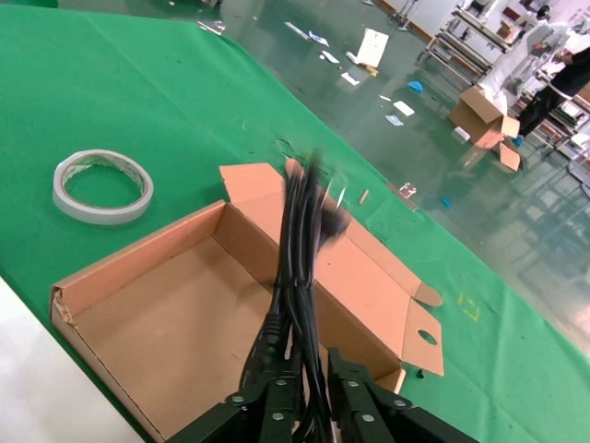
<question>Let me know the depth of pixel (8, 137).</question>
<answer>1 ft.</answer>
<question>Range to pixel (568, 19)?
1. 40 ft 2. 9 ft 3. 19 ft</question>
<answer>3</answer>
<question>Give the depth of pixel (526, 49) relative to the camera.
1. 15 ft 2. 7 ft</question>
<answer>1</answer>
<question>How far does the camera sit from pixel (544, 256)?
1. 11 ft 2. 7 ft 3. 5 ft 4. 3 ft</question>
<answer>1</answer>
